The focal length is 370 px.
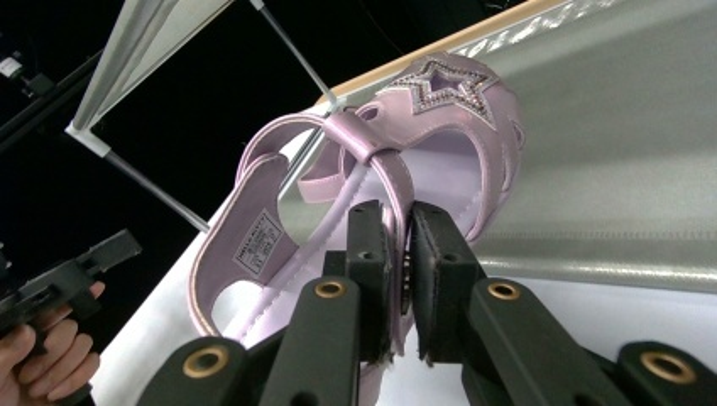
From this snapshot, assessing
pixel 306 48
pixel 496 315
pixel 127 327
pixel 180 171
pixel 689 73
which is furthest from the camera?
pixel 306 48

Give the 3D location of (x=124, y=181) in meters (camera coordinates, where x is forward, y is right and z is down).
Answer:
(1.046, -0.669, -0.060)

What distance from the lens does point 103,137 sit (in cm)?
101.6

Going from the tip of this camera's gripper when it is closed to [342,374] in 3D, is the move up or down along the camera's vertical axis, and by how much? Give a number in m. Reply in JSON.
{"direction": "down", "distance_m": 0.017}

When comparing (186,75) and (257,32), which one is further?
(257,32)

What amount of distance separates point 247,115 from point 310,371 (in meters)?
1.316

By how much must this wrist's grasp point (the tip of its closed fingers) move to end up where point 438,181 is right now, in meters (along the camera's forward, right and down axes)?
(0.055, 0.028, -0.016)

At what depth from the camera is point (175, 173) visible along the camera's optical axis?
113.4 centimetres

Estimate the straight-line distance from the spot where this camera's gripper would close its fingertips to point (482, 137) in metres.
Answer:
0.044

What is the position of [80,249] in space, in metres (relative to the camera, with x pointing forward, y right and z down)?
(0.988, -0.752, 0.127)

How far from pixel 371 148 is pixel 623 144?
169mm

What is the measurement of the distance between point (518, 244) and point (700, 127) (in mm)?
99

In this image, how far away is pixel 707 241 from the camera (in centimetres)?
14.2

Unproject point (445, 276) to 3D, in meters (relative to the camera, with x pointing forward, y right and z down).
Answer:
(0.073, 0.017, 0.015)

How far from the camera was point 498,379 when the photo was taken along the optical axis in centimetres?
6.2

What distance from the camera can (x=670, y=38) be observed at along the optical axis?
0.721 ft

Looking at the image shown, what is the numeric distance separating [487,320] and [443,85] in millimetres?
102

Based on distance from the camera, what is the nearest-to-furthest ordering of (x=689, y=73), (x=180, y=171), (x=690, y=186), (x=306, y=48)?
(x=690, y=186) < (x=689, y=73) < (x=180, y=171) < (x=306, y=48)

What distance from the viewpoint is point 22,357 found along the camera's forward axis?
280mm

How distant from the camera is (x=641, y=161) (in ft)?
0.593

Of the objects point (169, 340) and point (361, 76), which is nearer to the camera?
point (169, 340)

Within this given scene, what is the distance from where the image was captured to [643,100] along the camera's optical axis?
8.02 inches

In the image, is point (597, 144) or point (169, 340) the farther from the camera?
point (169, 340)

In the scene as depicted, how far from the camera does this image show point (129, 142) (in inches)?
41.54

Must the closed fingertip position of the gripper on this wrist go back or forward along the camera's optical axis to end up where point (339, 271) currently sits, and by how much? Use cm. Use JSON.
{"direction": "back", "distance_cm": 2.8}

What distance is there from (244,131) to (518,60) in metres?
1.097

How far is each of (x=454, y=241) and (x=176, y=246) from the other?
1.204m
